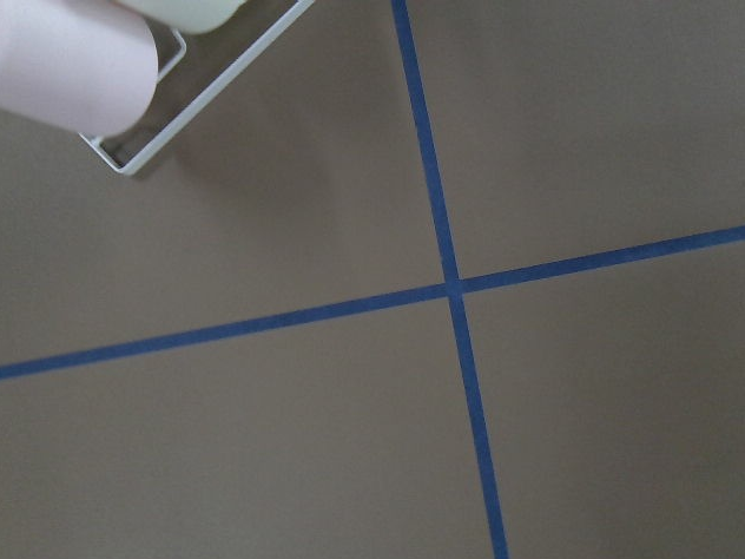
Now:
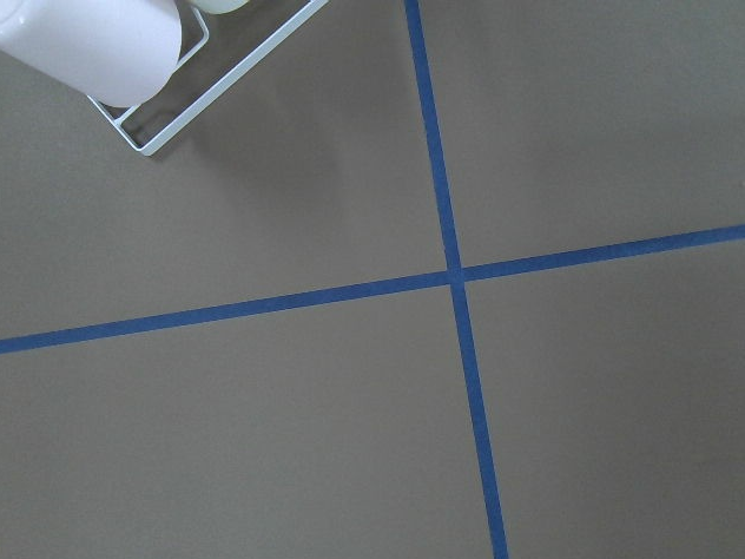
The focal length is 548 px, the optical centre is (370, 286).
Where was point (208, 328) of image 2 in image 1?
[202, 350]
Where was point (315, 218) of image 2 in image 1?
[307, 234]
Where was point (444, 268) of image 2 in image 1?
[442, 280]
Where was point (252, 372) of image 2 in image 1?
[250, 393]
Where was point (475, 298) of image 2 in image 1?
[474, 310]
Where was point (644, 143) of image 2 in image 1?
[643, 144]
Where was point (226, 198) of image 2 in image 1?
[214, 216]
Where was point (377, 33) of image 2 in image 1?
[364, 36]
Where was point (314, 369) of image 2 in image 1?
[312, 388]
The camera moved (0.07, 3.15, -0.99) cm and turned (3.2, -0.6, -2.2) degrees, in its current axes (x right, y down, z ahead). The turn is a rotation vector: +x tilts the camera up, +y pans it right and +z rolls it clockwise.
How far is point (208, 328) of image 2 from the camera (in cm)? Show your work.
In image 1: (202, 350)
Lens distortion: small
Corrected for the turn = (202, 350) rotated by (-3.2, 0.6, 2.2) degrees = (204, 375)
Parallax in y = 375 - 328 = 47 px
Pixels from centre = 375 - 286 = 89 px
Depth = (focal length * move down - pixels from centre * move ahead) / parallax = (548 * 3.15 - 89 * (-0.99)) / 47 = (1726.2 - (-88.11)) / 47 = 1814.31 / 47 = 38.6 cm
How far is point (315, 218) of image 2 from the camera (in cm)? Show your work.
In image 1: (307, 234)
Lens distortion: small
Corrected for the turn = (307, 234) rotated by (-3.2, 0.6, 2.2) degrees = (314, 263)
Parallax in y = 263 - 218 = 45 px
Pixels from centre = 263 - 286 = -23 px
Depth = (focal length * move down - pixels from centre * move ahead) / parallax = (548 * 3.15 - (-23) * (-0.99)) / 45 = (1726.2 - 22.77) / 45 = 1703.43 / 45 = 37.9 cm
